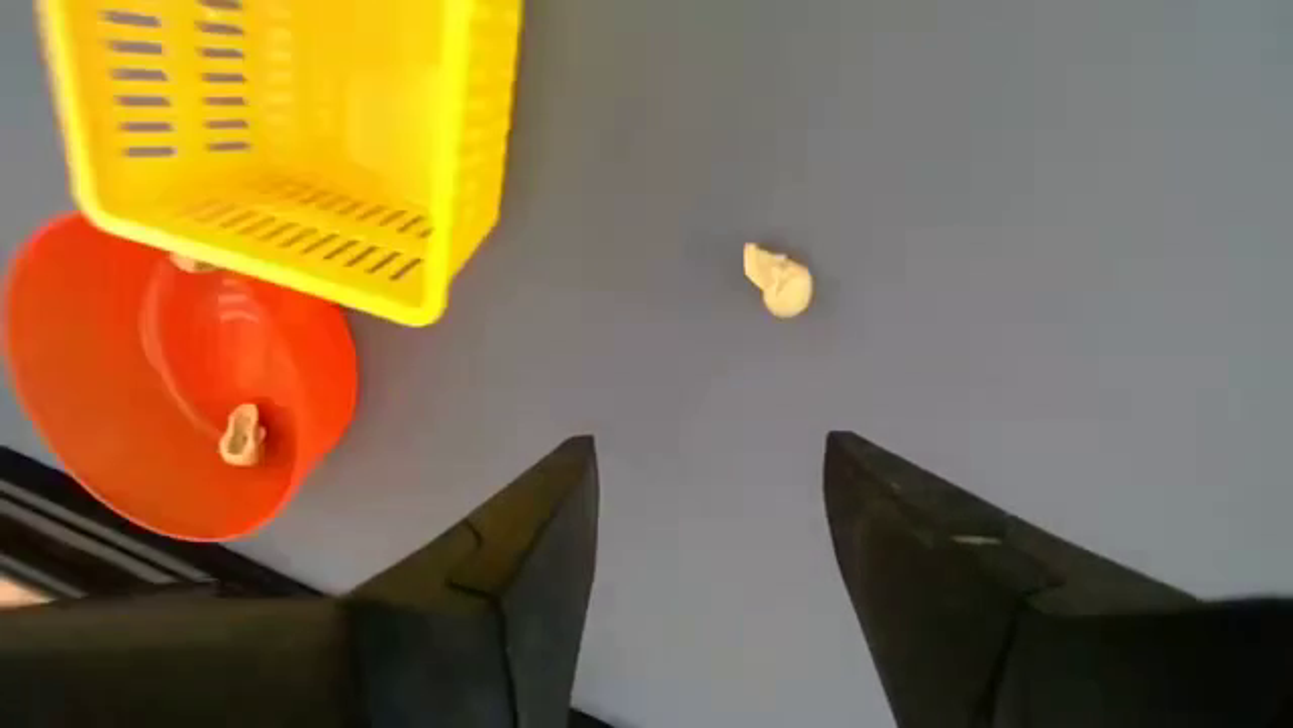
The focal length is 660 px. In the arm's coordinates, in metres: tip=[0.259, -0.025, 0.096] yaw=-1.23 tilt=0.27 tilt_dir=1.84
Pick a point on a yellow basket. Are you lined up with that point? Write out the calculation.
Yellow basket: pixel (285, 124)
Where the gripper would land: (765, 318)
Error right in the image ≈ -0.158 m
Error up in the image ≈ 0.057 m
Image right, in the arm's axes = (cos(yaw), sin(yaw)) = (cos(-1.23), sin(-1.23)) = (0.334, -0.942)
Image up, in the arm's axes = (-sin(yaw), cos(yaw)) = (0.942, 0.334)
Move = error right × image right + error up × image up = -0.158 × (0.334, -0.942) + 0.057 × (0.942, 0.334) = (0.001, 0.168) m
Target = tip + move = (0.259, -0.025) + (0.001, 0.168) = (0.260, 0.143) m
Distance to move = √(0.001² + 0.168²) = 0.168 m
Lined up (within 0.02 m)? 0.168 ≥ 0.02, so no
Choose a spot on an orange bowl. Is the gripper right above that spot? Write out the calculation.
Orange bowl: pixel (150, 344)
Where the gripper would land: (765, 318)
Error right in the image ≈ -0.241 m
Error up in the image ≈ -0.026 m
Image right, in the arm's axes = (cos(yaw), sin(yaw)) = (cos(-1.23), sin(-1.23)) = (0.334, -0.942)
Image up, in the arm's axes = (-sin(yaw), cos(yaw)) = (0.942, 0.334)
Move = error right × image right + error up × image up = -0.241 × (0.334, -0.942) + (-0.026) × (0.942, 0.334) = (-0.105, 0.218) m
Target = tip + move = (0.259, -0.025) + (-0.105, 0.218) = (0.154, 0.193) m
Distance to move = √((-0.105)² + 0.218²) = 0.242 m
Lined up (within 0.02 m)? 0.242 ≥ 0.02, so no
